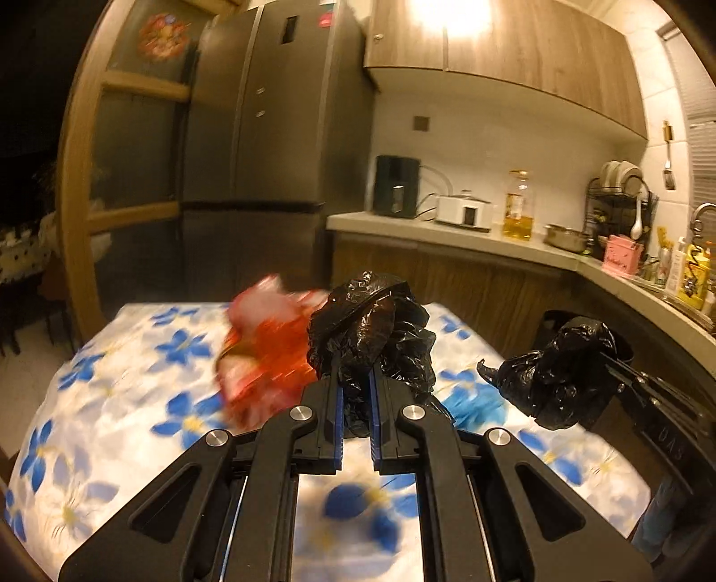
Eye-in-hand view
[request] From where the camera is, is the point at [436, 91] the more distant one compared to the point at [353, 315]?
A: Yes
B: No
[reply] A
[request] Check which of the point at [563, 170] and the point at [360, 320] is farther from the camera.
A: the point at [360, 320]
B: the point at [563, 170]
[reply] B
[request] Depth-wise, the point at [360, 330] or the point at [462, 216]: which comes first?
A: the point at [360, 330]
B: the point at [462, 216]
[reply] A
